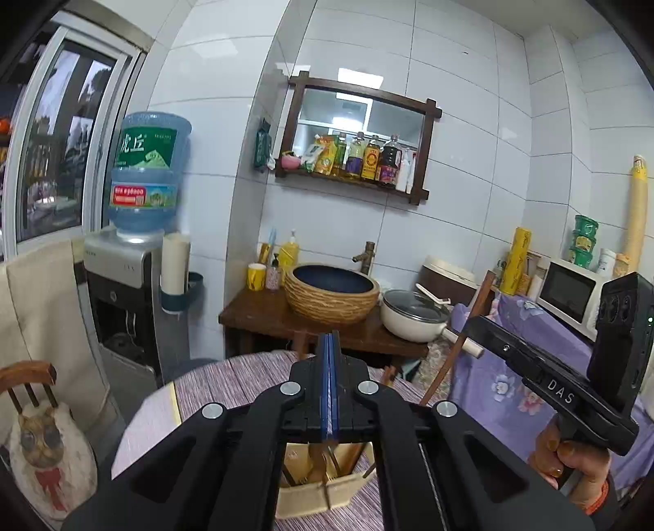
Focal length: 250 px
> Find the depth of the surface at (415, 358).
91.7 cm.
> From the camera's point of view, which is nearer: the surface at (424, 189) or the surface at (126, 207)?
The surface at (126, 207).
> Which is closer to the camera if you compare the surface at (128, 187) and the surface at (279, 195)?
The surface at (128, 187).
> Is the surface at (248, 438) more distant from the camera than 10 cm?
No.
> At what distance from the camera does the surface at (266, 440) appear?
5.6 cm.
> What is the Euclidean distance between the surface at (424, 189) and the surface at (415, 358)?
81.2 cm.
